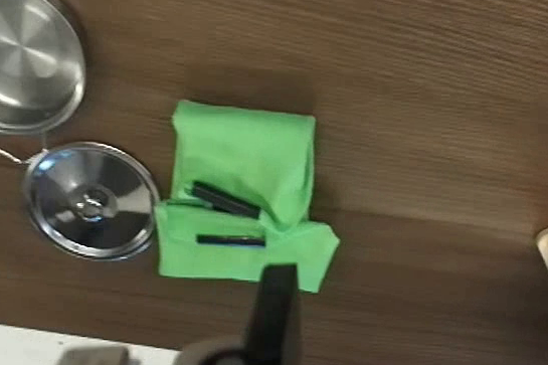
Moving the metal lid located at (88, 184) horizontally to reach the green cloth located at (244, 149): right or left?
right
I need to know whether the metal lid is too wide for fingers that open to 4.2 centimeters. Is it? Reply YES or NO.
YES
